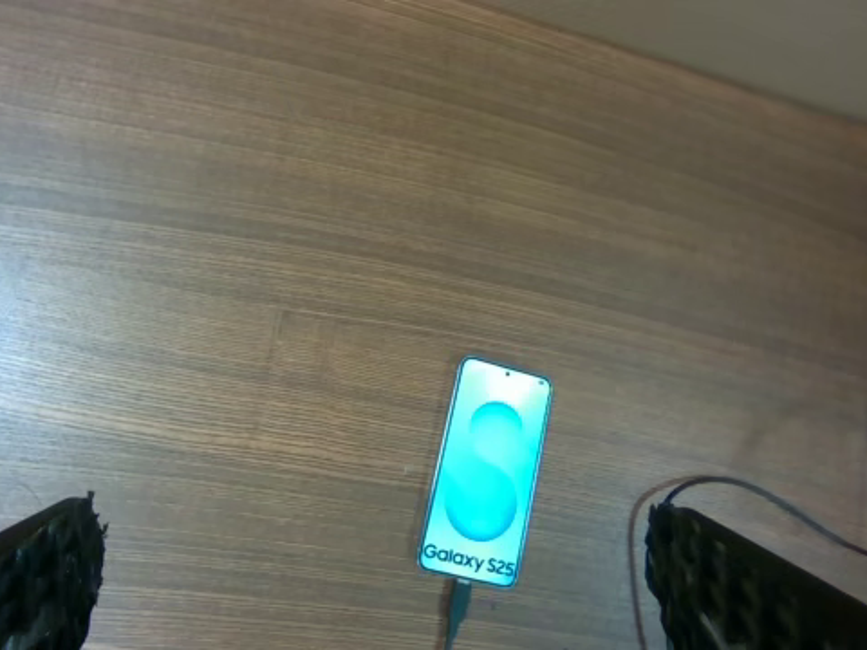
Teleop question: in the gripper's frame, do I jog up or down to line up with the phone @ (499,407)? It's down.
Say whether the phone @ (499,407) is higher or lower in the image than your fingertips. The phone @ (499,407) is higher in the image.
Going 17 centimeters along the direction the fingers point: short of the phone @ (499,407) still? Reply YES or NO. YES
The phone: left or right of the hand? Going by the photo, right.
